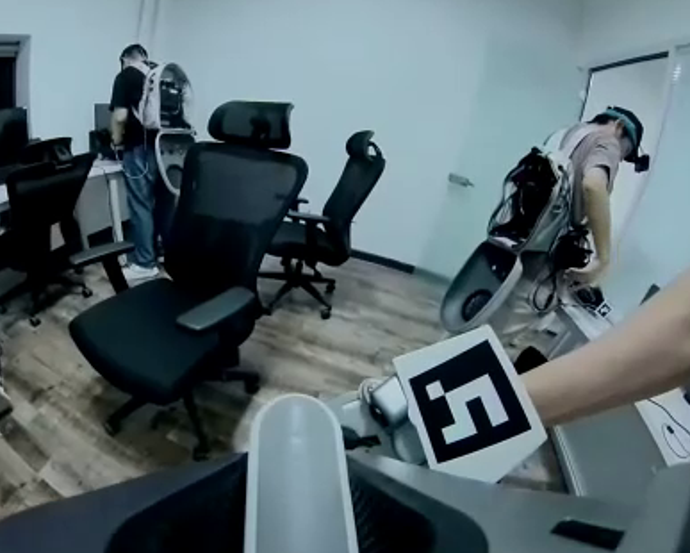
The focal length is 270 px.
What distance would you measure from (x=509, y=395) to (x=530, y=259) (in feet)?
3.730

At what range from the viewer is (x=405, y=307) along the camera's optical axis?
2.187 meters

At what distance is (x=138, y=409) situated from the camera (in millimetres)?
819

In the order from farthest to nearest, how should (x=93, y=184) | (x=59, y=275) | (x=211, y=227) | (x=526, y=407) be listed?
(x=93, y=184), (x=59, y=275), (x=211, y=227), (x=526, y=407)

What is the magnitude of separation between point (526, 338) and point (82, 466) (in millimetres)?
3197

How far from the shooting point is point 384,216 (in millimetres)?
2626

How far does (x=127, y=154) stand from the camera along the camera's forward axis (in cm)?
139.9

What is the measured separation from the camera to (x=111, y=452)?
0.625m

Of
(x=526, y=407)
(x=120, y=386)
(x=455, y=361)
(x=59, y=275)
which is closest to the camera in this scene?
(x=526, y=407)

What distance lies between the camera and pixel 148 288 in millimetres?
869

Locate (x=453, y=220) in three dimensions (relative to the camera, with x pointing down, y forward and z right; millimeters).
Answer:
(-534, 2501, 1011)

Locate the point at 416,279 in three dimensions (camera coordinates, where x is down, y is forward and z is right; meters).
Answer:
(0.019, 2.770, 0.728)

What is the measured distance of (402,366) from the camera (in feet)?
0.523

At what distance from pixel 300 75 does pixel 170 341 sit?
8.112 ft

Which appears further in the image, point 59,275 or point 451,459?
point 59,275

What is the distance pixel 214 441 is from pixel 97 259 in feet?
2.609

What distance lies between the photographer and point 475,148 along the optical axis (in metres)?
2.230

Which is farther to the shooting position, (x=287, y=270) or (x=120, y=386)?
(x=287, y=270)

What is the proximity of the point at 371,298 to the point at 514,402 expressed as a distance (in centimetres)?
206.6

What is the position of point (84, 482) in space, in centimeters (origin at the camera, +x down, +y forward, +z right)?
(68.4, 48.6, -88.0)

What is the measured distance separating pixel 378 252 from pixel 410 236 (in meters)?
0.355

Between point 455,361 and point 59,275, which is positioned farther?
point 59,275

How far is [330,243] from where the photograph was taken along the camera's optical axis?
167.6 cm
